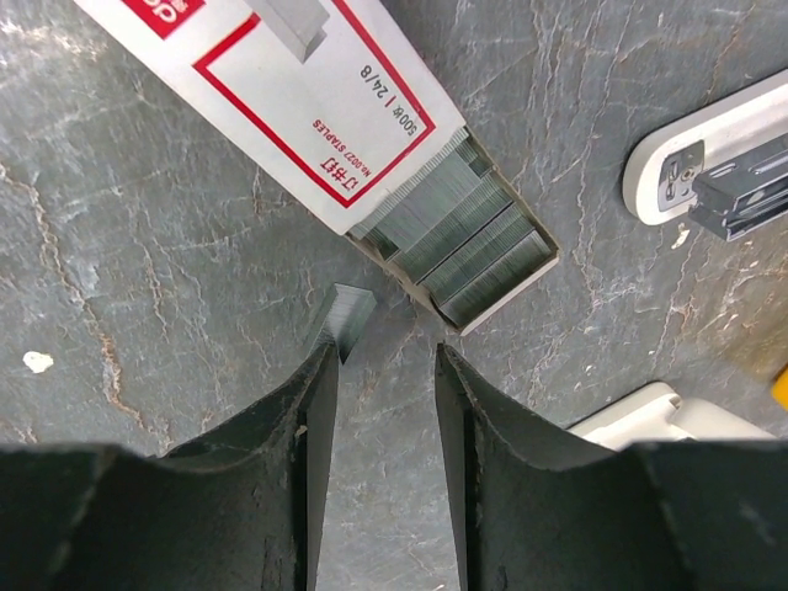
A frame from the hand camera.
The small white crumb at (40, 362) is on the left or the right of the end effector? left
